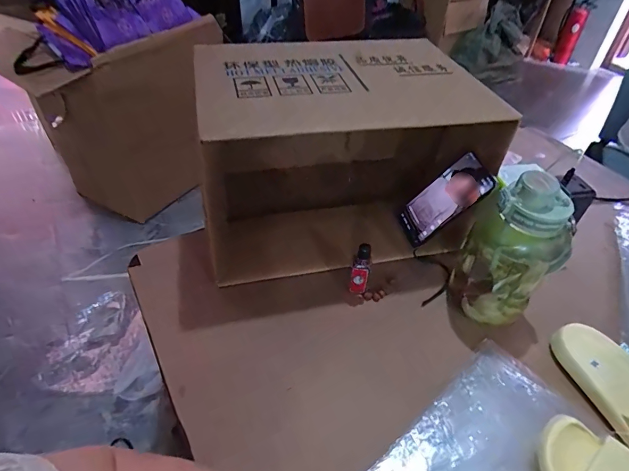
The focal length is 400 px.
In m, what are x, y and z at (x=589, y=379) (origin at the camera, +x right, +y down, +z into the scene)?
(0.338, 0.178, 0.489)

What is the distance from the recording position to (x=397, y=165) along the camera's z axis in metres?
0.733

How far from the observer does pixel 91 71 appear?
4.060 feet

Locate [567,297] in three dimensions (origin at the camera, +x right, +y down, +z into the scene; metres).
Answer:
(0.387, 0.095, 0.608)

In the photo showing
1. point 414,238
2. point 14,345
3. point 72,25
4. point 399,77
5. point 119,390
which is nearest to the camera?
point 399,77

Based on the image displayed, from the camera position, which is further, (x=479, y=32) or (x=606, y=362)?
(x=479, y=32)

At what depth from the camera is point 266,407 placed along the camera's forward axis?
0.586 meters

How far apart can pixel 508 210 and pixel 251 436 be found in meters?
0.467

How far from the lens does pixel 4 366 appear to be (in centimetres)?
127.3

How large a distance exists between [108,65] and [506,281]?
131.8cm

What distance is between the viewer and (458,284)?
0.579 m

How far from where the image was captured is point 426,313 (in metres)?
0.586

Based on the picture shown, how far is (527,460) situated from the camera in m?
0.426

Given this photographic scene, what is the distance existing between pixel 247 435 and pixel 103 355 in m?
0.910

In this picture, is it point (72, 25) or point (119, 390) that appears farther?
point (72, 25)

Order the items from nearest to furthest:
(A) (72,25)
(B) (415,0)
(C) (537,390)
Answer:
(C) (537,390) → (A) (72,25) → (B) (415,0)

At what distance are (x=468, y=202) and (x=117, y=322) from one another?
1.247m

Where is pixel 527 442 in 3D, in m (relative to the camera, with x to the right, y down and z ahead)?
(0.236, 0.230, 0.440)

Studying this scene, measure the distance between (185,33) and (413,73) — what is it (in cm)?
125.3

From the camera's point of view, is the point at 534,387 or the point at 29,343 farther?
the point at 29,343

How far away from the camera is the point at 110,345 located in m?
1.290

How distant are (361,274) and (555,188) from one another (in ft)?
0.841

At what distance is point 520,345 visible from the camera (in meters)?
0.545
